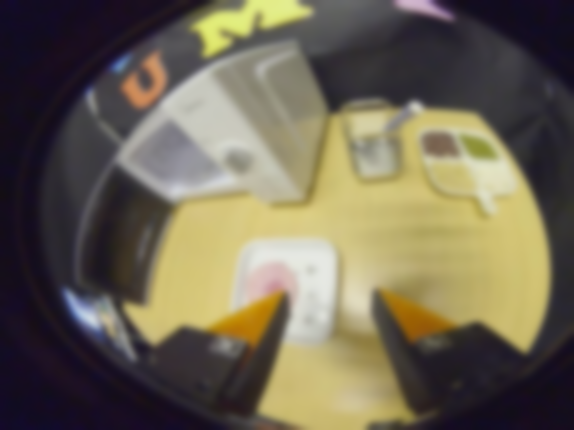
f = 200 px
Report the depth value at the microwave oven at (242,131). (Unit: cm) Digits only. 16.5
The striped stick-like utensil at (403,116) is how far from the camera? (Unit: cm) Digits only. 13.5
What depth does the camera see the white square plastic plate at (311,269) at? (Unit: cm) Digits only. 23.5
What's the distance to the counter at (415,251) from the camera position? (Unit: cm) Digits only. 18.7
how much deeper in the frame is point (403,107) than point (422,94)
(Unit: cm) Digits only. 7.0
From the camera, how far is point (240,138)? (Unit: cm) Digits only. 17.6
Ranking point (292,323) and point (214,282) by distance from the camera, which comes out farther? point (214,282)
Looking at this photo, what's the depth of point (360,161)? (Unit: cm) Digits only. 24.4
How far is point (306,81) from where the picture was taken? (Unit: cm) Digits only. 27.7
